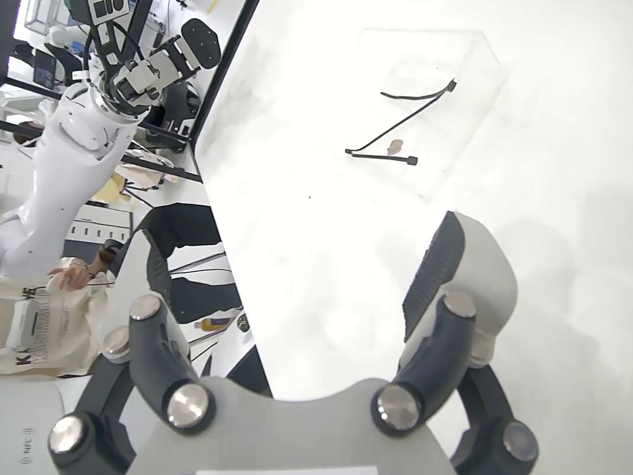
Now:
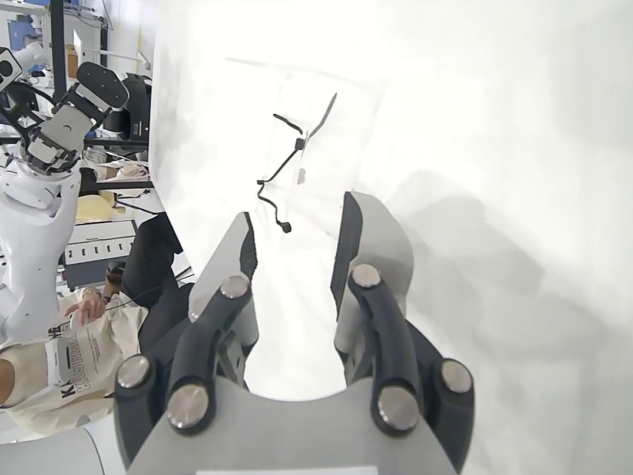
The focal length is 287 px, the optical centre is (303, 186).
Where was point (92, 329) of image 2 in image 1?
[67, 300]
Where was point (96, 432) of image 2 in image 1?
[64, 389]
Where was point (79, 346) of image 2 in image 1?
[49, 314]
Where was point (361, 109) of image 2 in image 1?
[480, 84]
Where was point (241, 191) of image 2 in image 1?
[317, 159]
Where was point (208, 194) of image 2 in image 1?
[270, 165]
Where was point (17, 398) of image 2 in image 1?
out of view
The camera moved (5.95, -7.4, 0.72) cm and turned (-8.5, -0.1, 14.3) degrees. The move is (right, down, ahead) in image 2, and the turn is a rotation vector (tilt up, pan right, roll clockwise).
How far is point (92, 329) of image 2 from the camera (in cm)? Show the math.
Match in image 1: (67, 300)
Lens distortion: too large to triangulate
Depth by eye ≈ 90.2 cm
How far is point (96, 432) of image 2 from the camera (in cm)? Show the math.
Match in image 1: (64, 389)
Lens distortion: too large to triangulate
Depth by eye ≈ 37.5 cm
